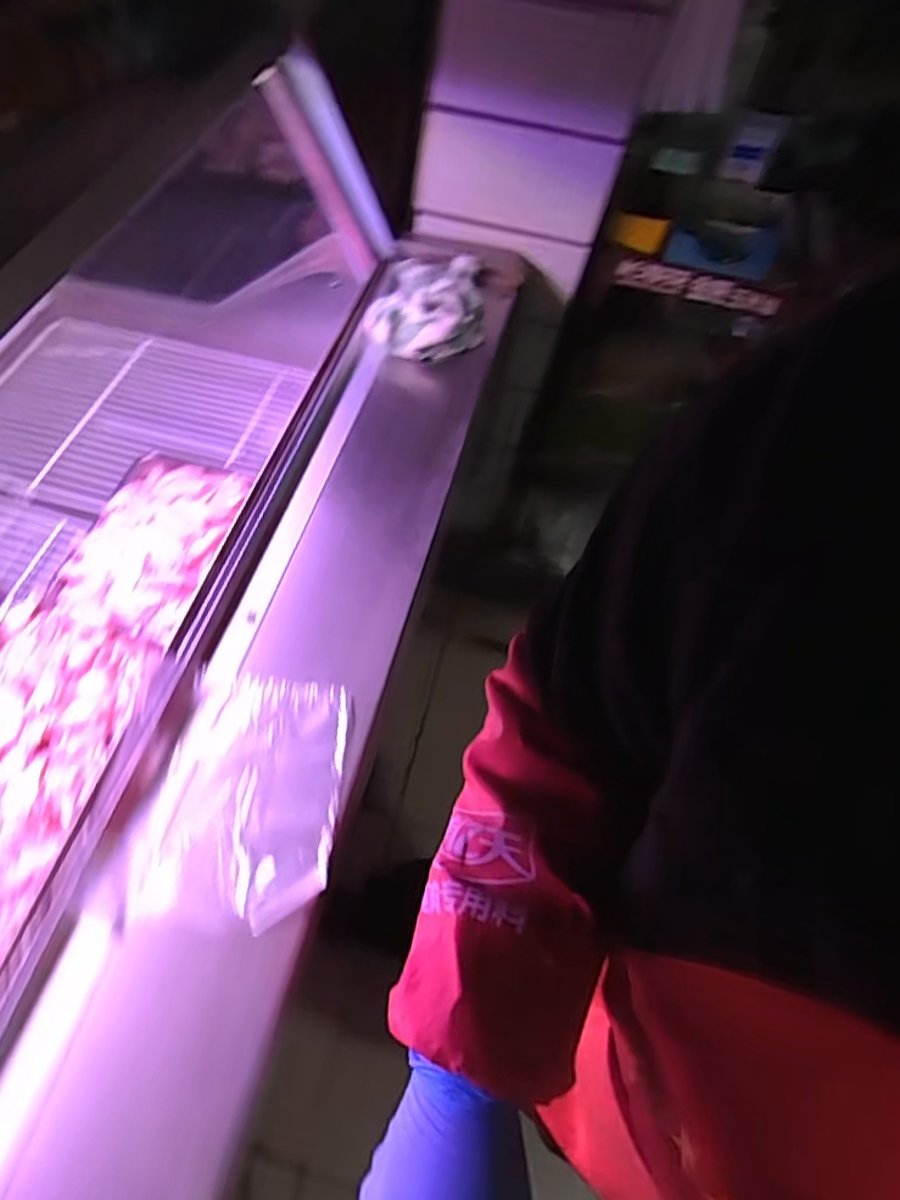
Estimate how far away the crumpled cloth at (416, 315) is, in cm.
103.1
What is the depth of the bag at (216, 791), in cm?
63.1
